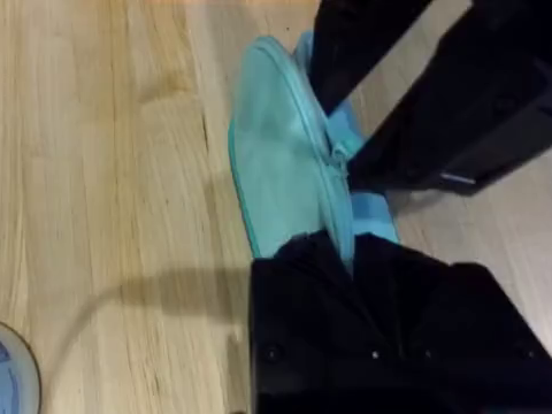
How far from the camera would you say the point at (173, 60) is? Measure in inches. 12.4 in
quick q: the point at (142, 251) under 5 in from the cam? no
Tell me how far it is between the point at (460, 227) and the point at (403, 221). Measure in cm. 3.7 cm
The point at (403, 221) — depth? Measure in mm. 289 mm
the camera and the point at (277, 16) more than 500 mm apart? no
